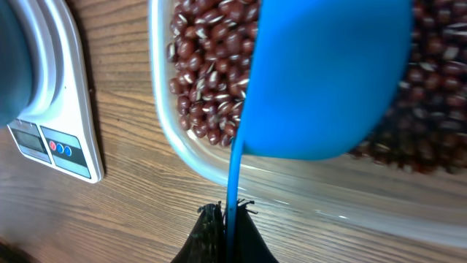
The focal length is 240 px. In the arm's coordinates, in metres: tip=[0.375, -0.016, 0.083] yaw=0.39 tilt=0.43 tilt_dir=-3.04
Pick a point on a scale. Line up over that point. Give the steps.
Scale: at (52, 127)
Spot straight below the gripper: (281, 143)
Error right in the image ≈ -0.247 m
Error up in the image ≈ -0.015 m, after correcting for the viewing angle (in raw pixels, the point is above the landing spot)
Image right, in the arm's axes = (cos(yaw), sin(yaw)) = (cos(0.39), sin(0.39)) = (0.925, 0.380)
Image up, in the arm's axes = (-sin(yaw), cos(yaw)) = (-0.380, 0.925)
Move = error right · image right + error up · image up = -0.247 · (0.925, 0.380) + (-0.015) · (-0.380, 0.925) = (-0.223, -0.108) m
Goal = tip + move = (0.375, -0.016) + (-0.223, -0.108) = (0.152, -0.124) m
Distance to move = √((-0.223)² + (-0.108)²) = 0.248 m
Lined up before moving (within 0.02 m)? 0.248 ≥ 0.02, so no
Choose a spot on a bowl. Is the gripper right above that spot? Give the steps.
Bowl: at (406, 204)
Spot straight below the gripper: (281, 143)
Error right in the image ≈ 0.082 m
Error up in the image ≈ -0.028 m
Image right, in the arm's axes = (cos(yaw), sin(yaw)) = (cos(0.39), sin(0.39)) = (0.925, 0.380)
Image up, in the arm's axes = (-sin(yaw), cos(yaw)) = (-0.380, 0.925)
Move = error right · image right + error up · image up = 0.082 · (0.925, 0.380) + (-0.028) · (-0.380, 0.925) = (0.086, 0.005) m
Goal = tip + move = (0.375, -0.016) + (0.086, 0.005) = (0.461, -0.011) m
Distance to move = √(0.086² + 0.005²) = 0.086 m
Lined up (within 0.02 m)? 0.086 ≥ 0.02, so no
